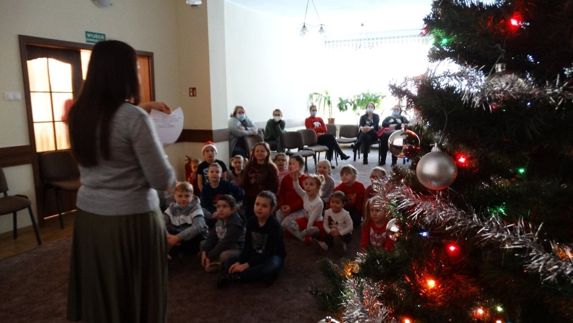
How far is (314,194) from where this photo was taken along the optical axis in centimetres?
366

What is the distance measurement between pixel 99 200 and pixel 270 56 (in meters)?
7.03

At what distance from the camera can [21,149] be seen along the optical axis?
4000 mm

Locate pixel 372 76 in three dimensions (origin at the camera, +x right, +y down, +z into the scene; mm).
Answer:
(2112, -2079, 9789)

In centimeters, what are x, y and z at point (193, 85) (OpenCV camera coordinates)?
(-135, -110, 582)

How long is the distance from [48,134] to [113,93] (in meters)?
3.72

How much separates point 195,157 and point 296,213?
8.68 feet

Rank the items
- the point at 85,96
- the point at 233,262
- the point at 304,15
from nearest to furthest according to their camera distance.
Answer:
the point at 85,96 < the point at 233,262 < the point at 304,15

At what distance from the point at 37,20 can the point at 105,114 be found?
3.59 meters

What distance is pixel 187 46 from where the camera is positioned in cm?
575

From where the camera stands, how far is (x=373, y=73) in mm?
9781

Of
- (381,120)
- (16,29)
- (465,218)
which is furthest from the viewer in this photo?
(381,120)

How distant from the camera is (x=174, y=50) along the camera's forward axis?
5754 millimetres

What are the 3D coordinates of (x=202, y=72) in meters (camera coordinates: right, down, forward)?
(-1.19, -1.27, 5.71)

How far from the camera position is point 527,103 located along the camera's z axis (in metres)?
1.02

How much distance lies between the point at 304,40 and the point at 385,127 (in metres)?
3.12

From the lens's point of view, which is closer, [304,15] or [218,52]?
[218,52]

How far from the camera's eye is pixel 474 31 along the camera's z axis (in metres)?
1.17

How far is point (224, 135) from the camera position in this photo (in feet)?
19.9

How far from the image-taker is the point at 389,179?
1.43 metres

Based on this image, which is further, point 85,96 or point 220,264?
point 220,264

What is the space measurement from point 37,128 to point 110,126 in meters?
3.65
